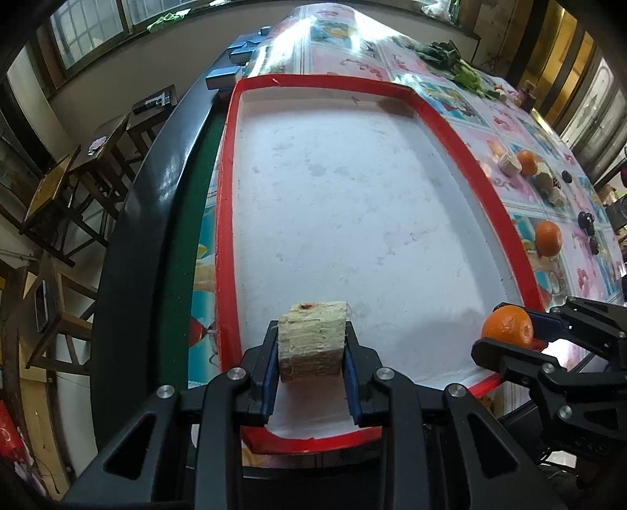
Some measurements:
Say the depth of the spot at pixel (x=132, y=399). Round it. about 0.11 m
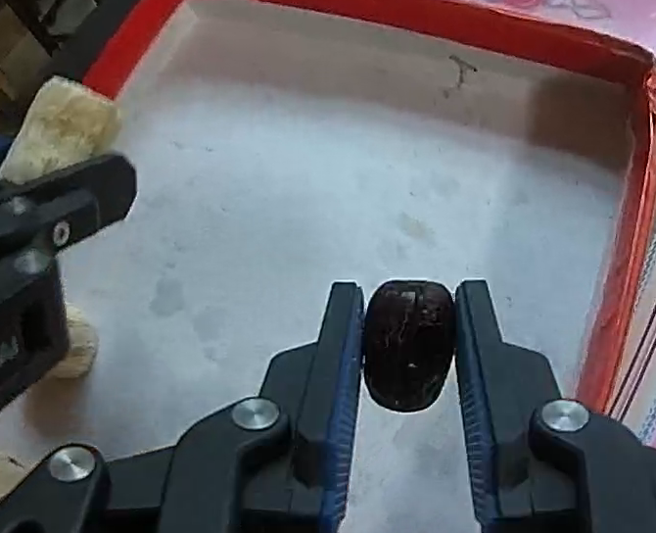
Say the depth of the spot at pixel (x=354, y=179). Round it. about 0.20 m
